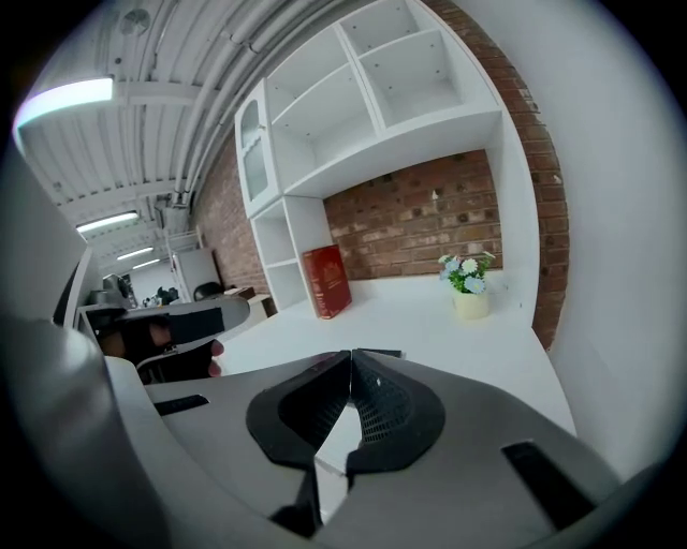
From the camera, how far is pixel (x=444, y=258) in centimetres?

It's 45.2 cm away.

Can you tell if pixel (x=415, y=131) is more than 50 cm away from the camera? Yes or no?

No.

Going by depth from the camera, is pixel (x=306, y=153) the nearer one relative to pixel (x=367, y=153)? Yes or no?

No.

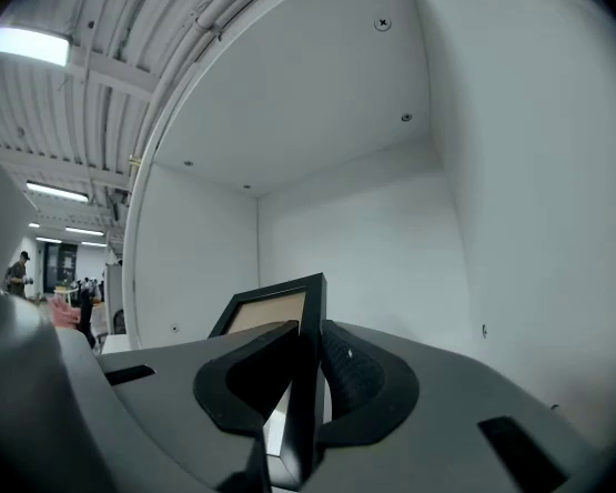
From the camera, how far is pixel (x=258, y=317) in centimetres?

It's 14.0 cm away.

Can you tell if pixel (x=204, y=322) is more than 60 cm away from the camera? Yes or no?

No.

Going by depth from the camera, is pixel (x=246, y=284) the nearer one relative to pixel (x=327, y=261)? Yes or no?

No.

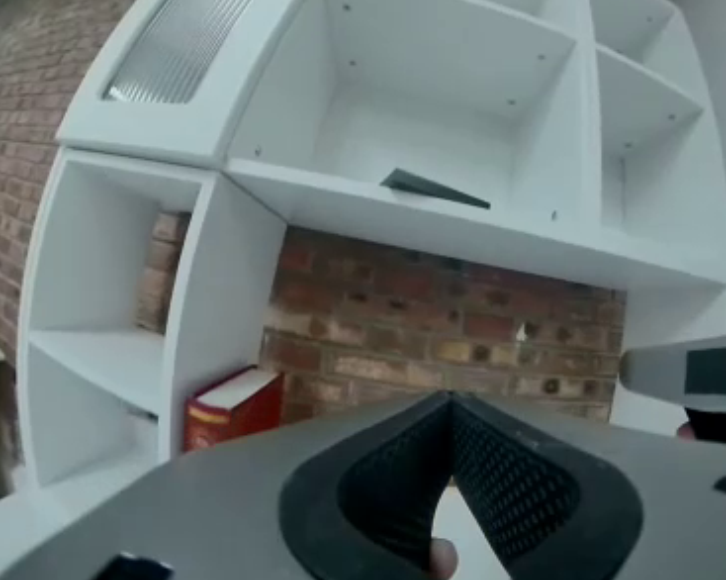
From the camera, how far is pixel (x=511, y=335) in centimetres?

It's 55.0 cm away.

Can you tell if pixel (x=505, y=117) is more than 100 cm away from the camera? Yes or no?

No.

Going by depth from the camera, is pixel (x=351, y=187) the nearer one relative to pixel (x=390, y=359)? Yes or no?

Yes.

